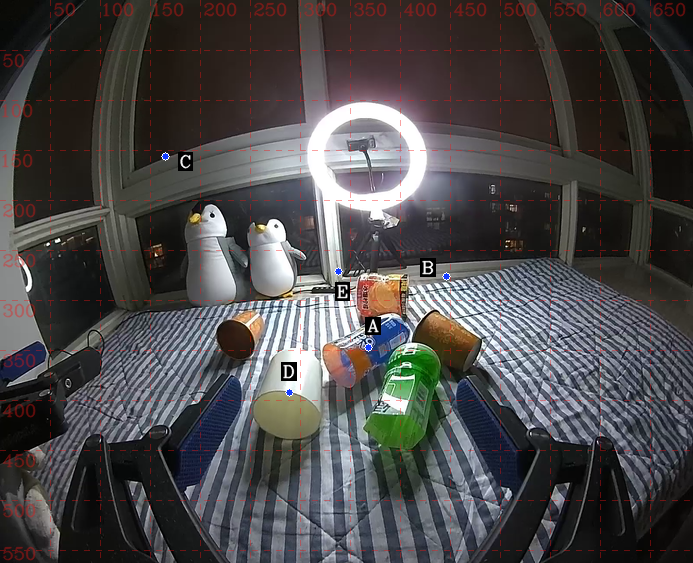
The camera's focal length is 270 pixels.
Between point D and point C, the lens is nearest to point D.
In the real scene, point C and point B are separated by 96 centimetres, point to point.
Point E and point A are 45 centimetres apart.
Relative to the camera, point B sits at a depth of 76 centimetres.
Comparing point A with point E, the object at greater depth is point E.
